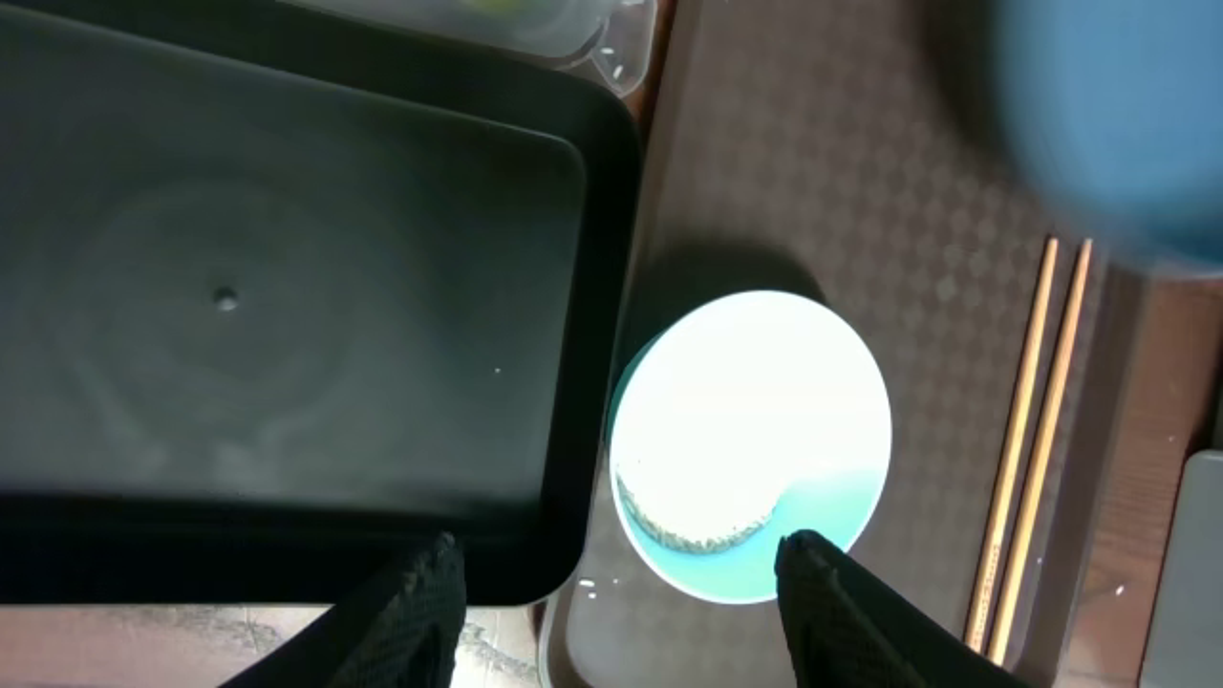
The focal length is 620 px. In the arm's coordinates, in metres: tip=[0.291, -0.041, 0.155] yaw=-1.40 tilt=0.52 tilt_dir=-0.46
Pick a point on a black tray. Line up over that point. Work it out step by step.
Black tray: at (278, 161)
Going straight down, the gripper lands at: (484, 409)
Gap right in the image ≈ -0.073 m
Gap up in the image ≈ 0.093 m
Image right, in the arm's axes = (cos(yaw), sin(yaw)) = (cos(-1.40), sin(-1.40)) = (0.170, -0.985)
Image up, in the arm's axes = (-sin(yaw), cos(yaw)) = (0.985, 0.170)
Move = gap right · image right + gap up · image up = -0.073 · (0.170, -0.985) + 0.093 · (0.985, 0.170) = (0.079, 0.088) m
Goal = tip + move = (0.291, -0.041) + (0.079, 0.088) = (0.370, 0.047) m
Length of the move = √(0.079² + 0.088²) = 0.118 m
Already lined up (within 0.02 m)? 0.118 ≥ 0.02, so no
